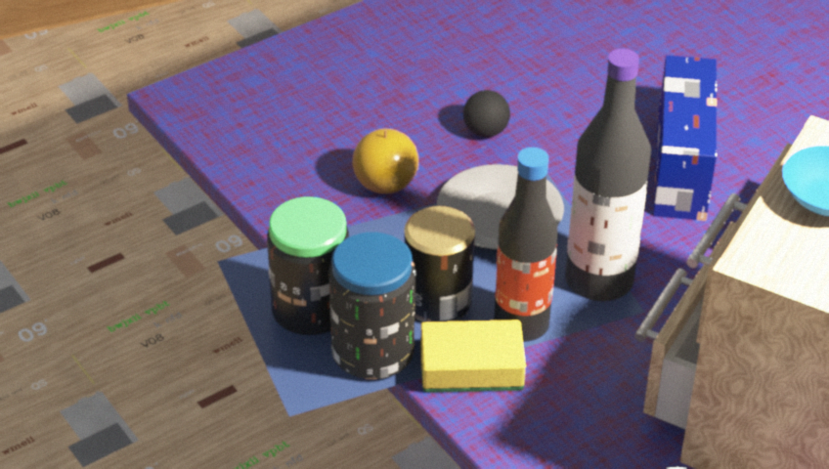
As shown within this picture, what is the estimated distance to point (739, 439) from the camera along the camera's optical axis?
1687mm

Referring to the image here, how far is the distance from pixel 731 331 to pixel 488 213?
1.539 feet

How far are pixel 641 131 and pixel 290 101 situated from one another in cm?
53.8

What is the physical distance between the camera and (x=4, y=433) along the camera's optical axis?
2632mm

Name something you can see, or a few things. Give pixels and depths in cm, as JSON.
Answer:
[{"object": "box", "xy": [685, 138], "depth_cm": 196.9}]

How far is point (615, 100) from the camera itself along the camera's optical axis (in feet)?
5.77

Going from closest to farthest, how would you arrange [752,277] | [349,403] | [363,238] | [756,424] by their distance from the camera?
1. [752,277]
2. [756,424]
3. [363,238]
4. [349,403]

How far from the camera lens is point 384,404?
2681 mm

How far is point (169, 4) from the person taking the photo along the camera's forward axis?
135.48 inches

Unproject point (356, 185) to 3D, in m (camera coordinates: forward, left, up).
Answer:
(2.053, 0.068, 0.057)

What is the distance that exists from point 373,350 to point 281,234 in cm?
15.1

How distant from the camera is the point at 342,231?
5.922 feet

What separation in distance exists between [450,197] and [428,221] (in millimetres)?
177

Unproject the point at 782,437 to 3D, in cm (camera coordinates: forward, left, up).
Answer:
(165.6, -34.5, -19.0)

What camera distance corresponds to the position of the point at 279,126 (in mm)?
2131

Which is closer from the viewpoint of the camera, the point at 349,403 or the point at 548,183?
the point at 548,183

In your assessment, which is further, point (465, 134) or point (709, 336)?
point (465, 134)

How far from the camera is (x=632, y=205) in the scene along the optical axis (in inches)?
72.04
